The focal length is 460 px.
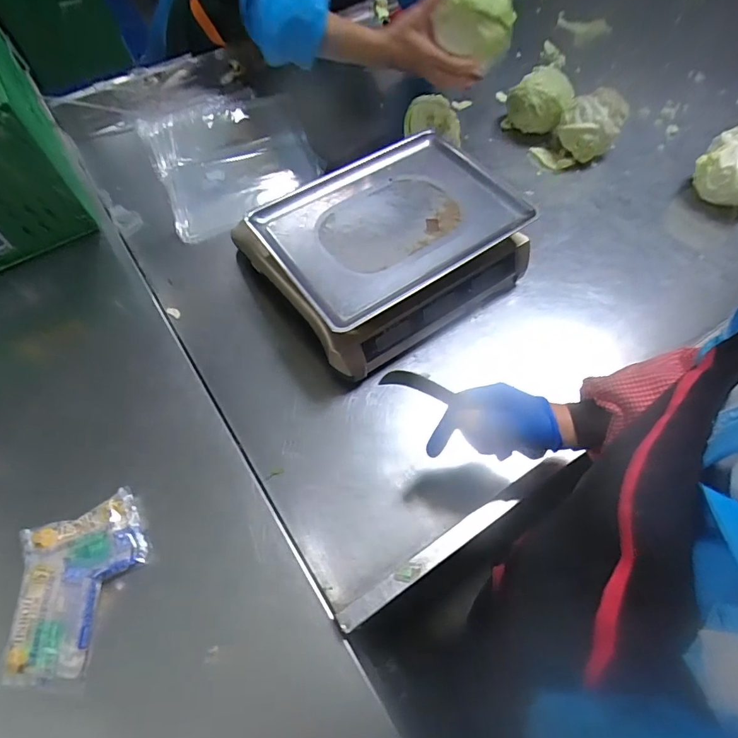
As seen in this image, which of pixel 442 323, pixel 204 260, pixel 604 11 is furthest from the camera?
pixel 604 11

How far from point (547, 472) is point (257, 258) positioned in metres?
0.48

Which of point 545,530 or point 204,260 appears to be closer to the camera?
point 545,530

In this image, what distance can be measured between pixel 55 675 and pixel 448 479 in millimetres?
462

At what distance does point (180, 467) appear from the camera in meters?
0.60

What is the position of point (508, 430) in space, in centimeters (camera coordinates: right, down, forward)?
(14.3, 6.3, 47.1)

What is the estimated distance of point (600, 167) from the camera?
788mm

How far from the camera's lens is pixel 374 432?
0.59 m

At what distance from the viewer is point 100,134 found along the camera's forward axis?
882 millimetres

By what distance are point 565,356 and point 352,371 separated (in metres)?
0.31

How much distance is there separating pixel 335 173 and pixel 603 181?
469 mm

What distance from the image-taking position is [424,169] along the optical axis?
2.151 ft

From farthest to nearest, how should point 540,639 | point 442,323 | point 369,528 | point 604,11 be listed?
1. point 604,11
2. point 442,323
3. point 369,528
4. point 540,639

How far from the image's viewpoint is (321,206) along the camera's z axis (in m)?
0.64

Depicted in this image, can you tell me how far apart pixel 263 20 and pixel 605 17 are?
72.4 centimetres

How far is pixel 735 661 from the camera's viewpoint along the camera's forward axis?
0.498ft

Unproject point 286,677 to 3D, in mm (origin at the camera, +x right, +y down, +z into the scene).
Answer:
(-86, 321, 476)

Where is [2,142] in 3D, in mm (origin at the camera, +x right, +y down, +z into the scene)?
(-471, -290, 592)

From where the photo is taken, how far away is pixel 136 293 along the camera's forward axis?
0.83 meters

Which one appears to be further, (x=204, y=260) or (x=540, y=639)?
(x=204, y=260)

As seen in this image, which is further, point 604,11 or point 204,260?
point 604,11

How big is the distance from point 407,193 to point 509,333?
0.813 feet

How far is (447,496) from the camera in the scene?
22.69 inches
